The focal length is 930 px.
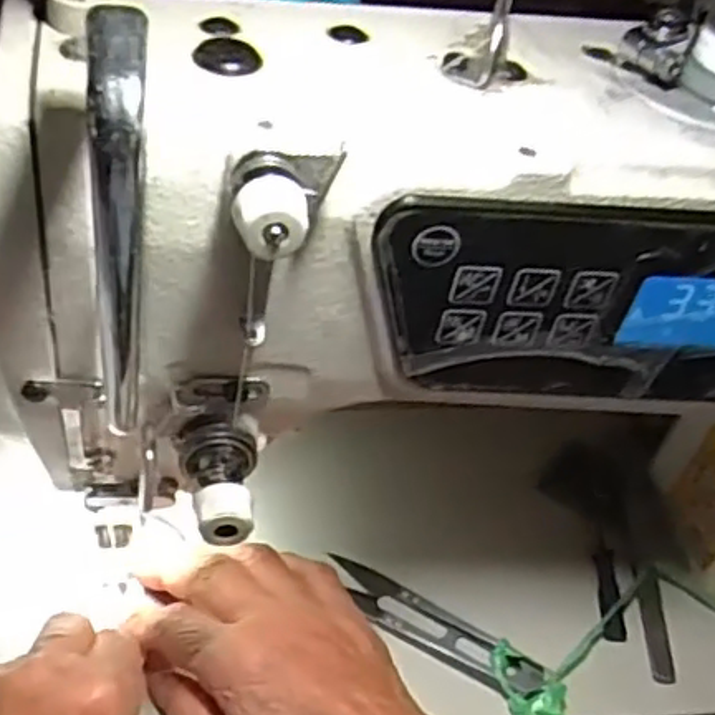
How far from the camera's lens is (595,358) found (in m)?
0.276

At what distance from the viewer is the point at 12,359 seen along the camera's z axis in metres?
0.249

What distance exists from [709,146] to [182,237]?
0.137m

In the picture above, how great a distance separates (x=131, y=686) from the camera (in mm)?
280

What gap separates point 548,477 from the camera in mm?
451

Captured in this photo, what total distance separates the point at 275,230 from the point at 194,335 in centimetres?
5.8

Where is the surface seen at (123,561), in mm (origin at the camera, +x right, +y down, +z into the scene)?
(-99, 86, 373)

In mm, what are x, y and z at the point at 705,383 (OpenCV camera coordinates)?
(102, 10, 290)

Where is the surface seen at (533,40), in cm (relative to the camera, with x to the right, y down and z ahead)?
(4.8, -8.8, 28.5)

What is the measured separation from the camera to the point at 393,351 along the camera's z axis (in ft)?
0.863

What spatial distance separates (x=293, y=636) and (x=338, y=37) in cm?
18.9

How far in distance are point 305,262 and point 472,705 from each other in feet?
0.686

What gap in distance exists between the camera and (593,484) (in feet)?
1.464

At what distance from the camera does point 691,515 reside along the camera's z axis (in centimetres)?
43.0

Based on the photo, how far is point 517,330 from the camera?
264mm

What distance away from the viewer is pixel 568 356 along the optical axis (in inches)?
10.82

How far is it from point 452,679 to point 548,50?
0.759 feet
